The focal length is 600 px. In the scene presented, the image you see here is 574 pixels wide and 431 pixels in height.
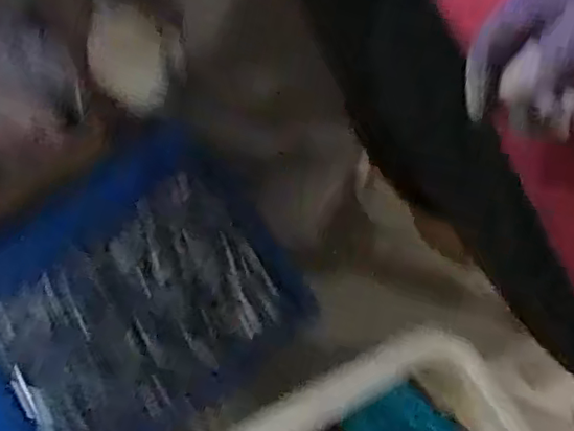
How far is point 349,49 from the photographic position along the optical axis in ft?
1.785

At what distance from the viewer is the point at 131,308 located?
2.664 ft

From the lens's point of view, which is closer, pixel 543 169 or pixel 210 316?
pixel 543 169

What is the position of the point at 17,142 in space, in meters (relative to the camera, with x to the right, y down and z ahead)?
(-0.341, -0.092, 0.782)

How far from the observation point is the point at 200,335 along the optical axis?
81.1cm

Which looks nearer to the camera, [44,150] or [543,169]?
[543,169]

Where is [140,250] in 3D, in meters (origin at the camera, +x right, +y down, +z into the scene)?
(-0.195, 0.047, 0.820)

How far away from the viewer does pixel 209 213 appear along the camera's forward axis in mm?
824

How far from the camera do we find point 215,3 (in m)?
0.980

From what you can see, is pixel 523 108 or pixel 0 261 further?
pixel 0 261

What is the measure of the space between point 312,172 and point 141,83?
0.820 ft

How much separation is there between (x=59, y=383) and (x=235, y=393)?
0.732 feet

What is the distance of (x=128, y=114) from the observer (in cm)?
79.5

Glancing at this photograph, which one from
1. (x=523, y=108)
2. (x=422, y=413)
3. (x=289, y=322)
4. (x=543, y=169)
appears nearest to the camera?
(x=523, y=108)

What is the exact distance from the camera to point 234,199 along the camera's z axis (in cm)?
81.9

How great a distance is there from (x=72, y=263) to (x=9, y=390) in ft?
0.564

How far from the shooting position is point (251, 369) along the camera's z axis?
810 mm

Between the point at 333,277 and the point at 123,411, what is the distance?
1.036ft

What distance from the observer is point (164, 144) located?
810 millimetres

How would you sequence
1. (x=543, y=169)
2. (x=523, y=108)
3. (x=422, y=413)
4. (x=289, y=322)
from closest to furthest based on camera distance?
(x=523, y=108)
(x=543, y=169)
(x=422, y=413)
(x=289, y=322)

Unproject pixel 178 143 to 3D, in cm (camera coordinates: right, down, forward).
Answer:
(-14.4, -9.6, 81.0)

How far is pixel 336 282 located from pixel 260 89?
0.294 meters

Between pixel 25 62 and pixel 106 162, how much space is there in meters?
0.153
